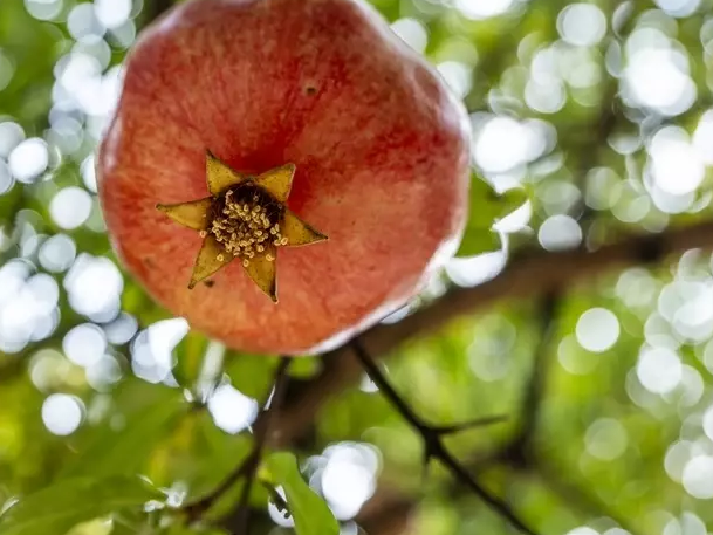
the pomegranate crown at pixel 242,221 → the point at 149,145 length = 0.03 meters.
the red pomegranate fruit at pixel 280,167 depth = 0.36 meters.
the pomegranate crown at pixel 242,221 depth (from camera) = 0.36 meters.
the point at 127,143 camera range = 0.38 meters.
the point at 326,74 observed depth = 0.37 meters.
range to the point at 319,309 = 0.38 meters.
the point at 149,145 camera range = 0.38 meters.
